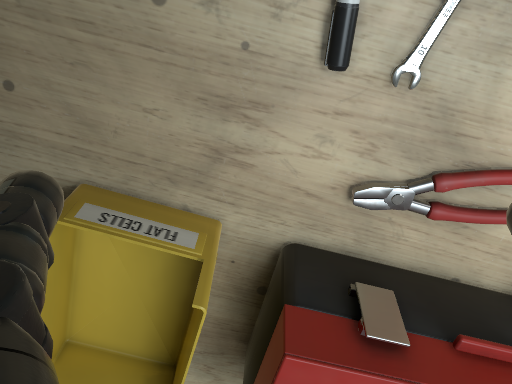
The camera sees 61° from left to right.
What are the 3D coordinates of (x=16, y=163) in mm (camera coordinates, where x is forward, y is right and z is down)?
(417, -229, -27)

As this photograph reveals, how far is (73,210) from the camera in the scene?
377mm

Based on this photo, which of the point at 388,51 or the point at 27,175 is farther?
the point at 388,51

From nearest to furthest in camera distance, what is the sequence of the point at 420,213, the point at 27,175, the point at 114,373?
the point at 27,175 → the point at 420,213 → the point at 114,373

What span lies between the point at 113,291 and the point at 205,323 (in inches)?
4.35

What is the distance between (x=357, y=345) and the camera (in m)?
0.339

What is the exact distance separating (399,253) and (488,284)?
0.104 m

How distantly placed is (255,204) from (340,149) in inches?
3.83

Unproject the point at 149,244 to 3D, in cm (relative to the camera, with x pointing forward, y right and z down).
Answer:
(37.0, -9.0, 4.5)

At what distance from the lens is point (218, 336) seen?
51.6cm

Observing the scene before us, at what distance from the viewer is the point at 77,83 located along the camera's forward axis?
37.5 centimetres

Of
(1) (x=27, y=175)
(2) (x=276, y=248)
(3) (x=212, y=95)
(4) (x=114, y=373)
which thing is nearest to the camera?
(1) (x=27, y=175)

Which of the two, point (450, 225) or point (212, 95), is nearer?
point (212, 95)

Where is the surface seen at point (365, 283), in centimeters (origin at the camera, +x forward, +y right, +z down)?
(40.9, 10.3, 8.6)

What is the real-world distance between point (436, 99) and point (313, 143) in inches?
4.25

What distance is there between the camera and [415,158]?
15.40 inches

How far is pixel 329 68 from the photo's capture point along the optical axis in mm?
344

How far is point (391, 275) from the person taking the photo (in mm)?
431

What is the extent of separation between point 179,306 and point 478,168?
1.108 feet

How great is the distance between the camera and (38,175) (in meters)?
0.128

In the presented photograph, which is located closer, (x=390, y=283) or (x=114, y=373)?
(x=390, y=283)

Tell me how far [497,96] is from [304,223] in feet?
0.657

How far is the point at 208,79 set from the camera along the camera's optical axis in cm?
36.7
